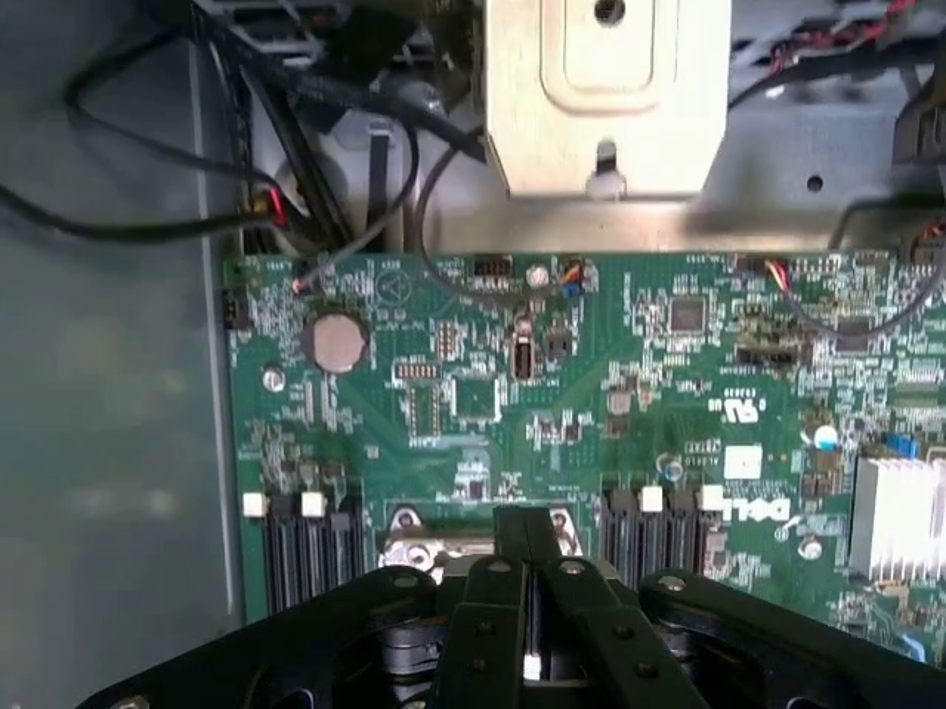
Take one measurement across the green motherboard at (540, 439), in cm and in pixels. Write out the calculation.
Physical size ≈ 22.6 cm
Opposite edges: (233, 420), (858, 460)
Size in the image = √((858 − 233)² + (460 − 420)²) = 626 px
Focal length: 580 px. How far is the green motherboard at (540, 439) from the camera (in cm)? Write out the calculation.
Depth = focal length × physical size / size in the image = 580 × 22.6 / 626 = 20.9 cm
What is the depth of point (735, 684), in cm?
9.2
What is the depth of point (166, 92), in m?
0.172
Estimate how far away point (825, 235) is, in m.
0.209
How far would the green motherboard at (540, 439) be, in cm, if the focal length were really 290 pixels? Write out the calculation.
Depth = focal length × physical size / size in the image = 290 × 22.6 / 626 = 10.5 cm
